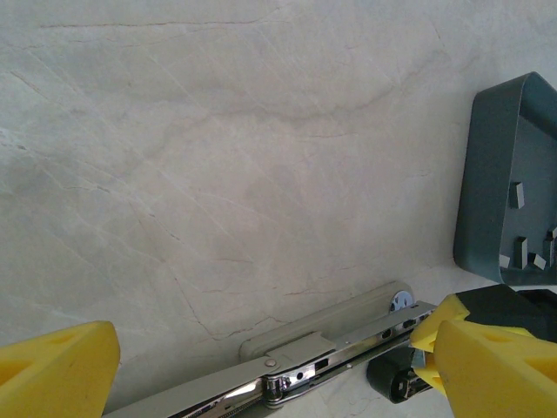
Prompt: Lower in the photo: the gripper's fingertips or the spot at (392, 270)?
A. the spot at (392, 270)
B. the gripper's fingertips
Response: B

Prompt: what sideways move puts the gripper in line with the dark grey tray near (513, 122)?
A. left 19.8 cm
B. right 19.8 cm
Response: B

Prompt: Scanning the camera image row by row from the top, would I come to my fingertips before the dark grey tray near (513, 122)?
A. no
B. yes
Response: A

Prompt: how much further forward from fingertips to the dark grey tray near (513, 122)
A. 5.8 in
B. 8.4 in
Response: B

